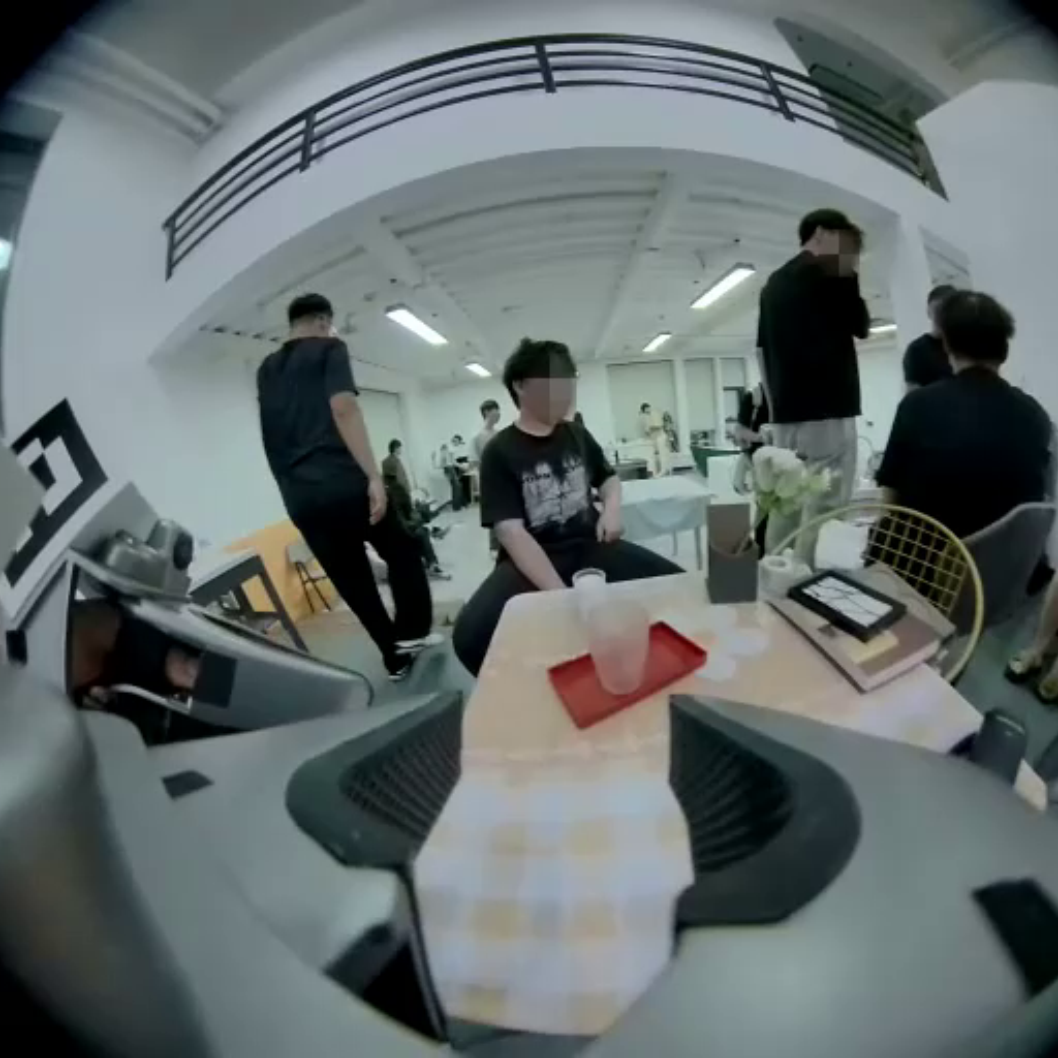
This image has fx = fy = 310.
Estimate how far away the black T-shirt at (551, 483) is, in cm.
101.5
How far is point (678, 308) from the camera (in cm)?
337.2
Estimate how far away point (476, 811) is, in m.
0.235
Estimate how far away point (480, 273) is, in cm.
219.4
